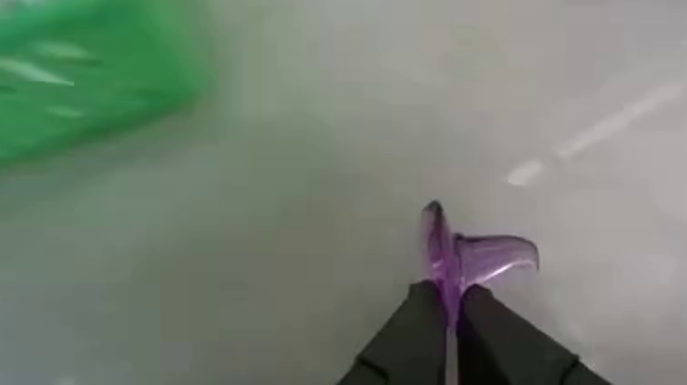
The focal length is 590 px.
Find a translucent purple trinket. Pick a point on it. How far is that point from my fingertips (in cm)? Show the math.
Where the fingertips would meet: pixel (451, 312), depth ≈ 11.0 cm
Translucent purple trinket: pixel (469, 257), depth ≈ 11.5 cm
Ahead = object depth − fingertip depth = 11.5 − 11.0 = 0.5 cm
Right of the fingertips ≈ 0.4 cm
Down from the fingertips ≈ -1.0 cm
Straight-line distance = √(ahead² + right² + down²) = √(0.5² + 0.4² + (-1.0)²) = 1.2 cm
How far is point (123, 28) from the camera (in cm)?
9.2
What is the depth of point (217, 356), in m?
0.117
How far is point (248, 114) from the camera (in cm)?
12.6
